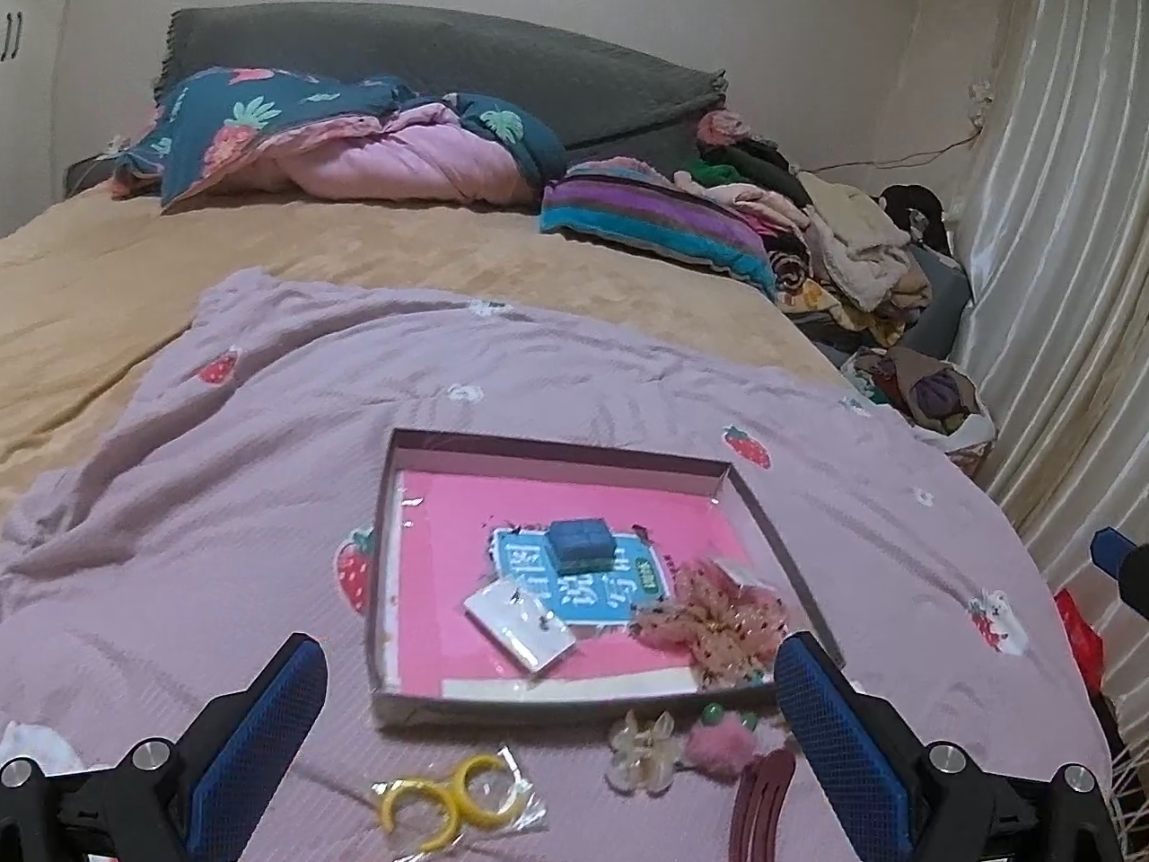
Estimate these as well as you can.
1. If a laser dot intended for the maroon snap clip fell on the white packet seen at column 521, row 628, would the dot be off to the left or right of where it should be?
left
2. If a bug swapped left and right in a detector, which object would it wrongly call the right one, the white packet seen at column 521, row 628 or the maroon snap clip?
the white packet
